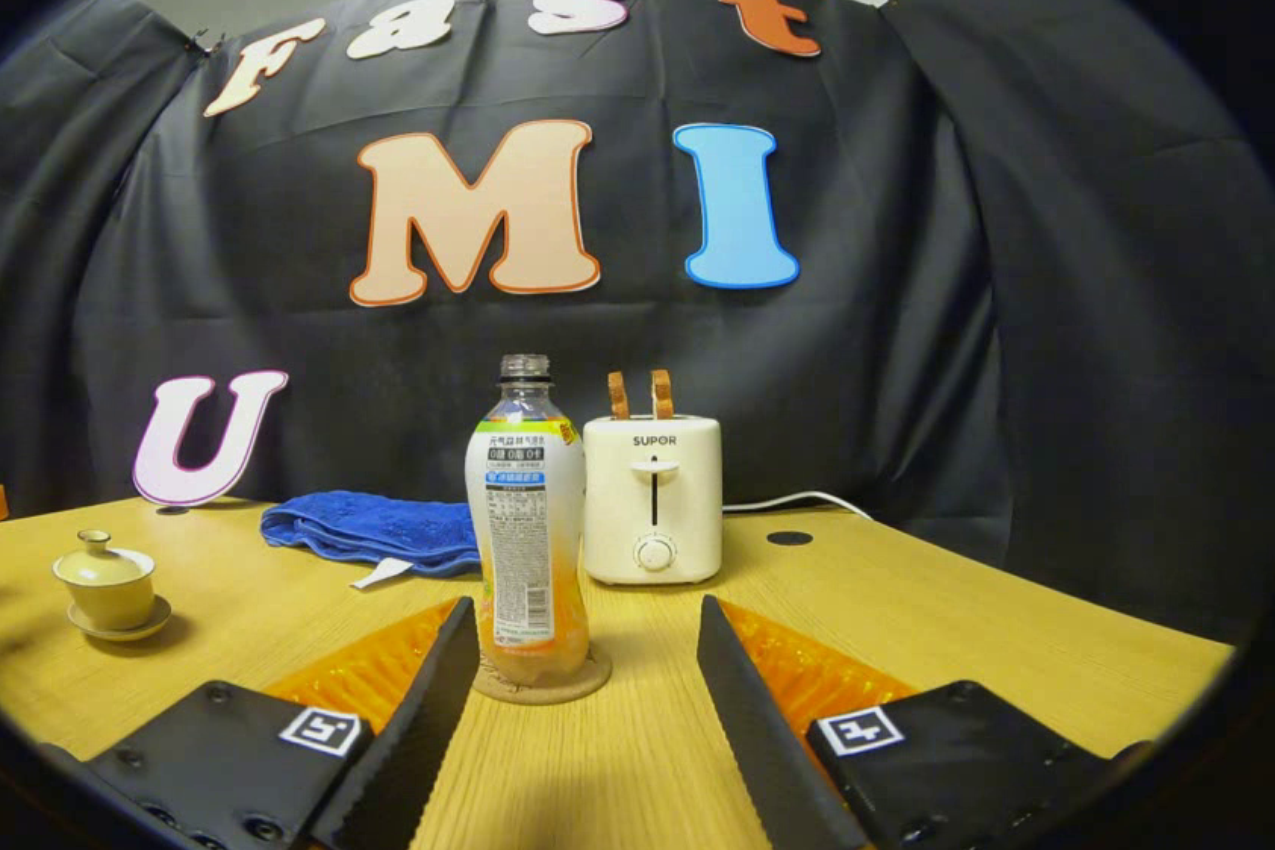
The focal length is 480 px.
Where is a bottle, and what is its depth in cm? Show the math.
Location: (526, 449)
Opposite edges: (472, 521), (581, 518)
Span in pixels = √((581 − 472)² + (521 − 518)²) = 109 px
True span ≈ 5.6 cm
Distance from the camera = focal length × true span / span in pixels = 480 × 5.6 / 109 = 24.7 cm
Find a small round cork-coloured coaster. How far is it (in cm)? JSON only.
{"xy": [526, 694], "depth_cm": 23.6}
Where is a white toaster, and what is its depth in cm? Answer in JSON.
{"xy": [653, 459], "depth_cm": 40.2}
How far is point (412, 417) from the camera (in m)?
0.709
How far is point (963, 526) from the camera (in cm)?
57.6
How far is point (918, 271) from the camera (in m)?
0.609
